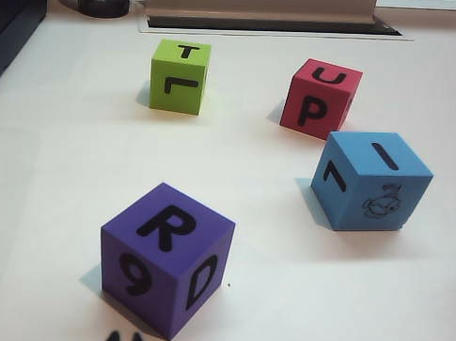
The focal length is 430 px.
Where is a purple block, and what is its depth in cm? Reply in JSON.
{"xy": [166, 257], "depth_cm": 20.1}
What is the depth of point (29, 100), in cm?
41.1
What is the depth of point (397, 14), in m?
0.707
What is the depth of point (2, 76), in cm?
44.5
